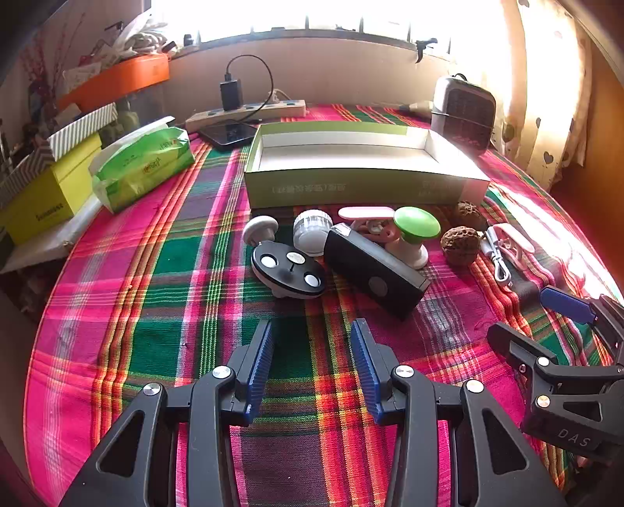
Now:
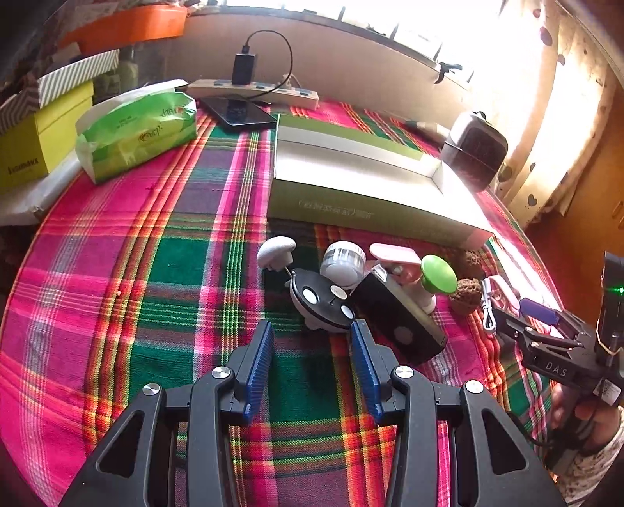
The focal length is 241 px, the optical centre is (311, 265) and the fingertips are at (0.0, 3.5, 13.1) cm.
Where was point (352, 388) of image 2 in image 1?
[327, 347]
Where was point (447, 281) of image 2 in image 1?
[425, 228]
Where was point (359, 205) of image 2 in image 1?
[333, 179]
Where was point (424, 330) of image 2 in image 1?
[401, 279]
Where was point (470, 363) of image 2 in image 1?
[479, 317]
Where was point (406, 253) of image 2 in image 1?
[381, 210]
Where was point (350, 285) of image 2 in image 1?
[321, 248]
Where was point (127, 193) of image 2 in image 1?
[138, 215]
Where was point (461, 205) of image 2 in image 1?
[455, 166]
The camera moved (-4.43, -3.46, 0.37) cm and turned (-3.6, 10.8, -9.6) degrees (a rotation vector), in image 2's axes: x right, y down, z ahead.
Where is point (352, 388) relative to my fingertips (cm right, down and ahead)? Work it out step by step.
In image 1: (327, 347)
Lens distortion: large, but it has little effect on this depth
With the camera's turn undone = (327, 347) rotated by (3.6, -10.8, 9.6) degrees = (269, 329)
Disparity in x = 269 - 352 = -83 px
Pixels from centre = 269 - 311 = -42 px
Depth = (focal length * move right - pixels from centre * move ahead) / disparity = (241 * (-4.43) - (-42) * 0.37) / (-83) = (-1067.63 - (-15.54)) / (-83) = -1052.09 / (-83) = 12.7 cm
Right of the camera ≈ 2.4 cm
Down from the camera ≈ 7.2 cm
Offset = (right, down, depth) - fingertips = (2.4, 7.2, 12.7) - (0.0, 3.5, 13.1) = (2.4, 3.7, -0.4) cm
Between the fingers? no
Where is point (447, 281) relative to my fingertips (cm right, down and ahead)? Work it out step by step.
In image 1: (425, 228)
Lens distortion: too large to triangulate
Depth by eye ≈ 14.8 cm
Right of the camera ≈ 9.4 cm
Down from the camera ≈ 1.1 cm
Offset = (right, down, depth) - fingertips = (9.4, 1.1, 14.8) - (0.0, 3.5, 13.1) = (9.4, -2.4, 1.7) cm
Between the fingers? no
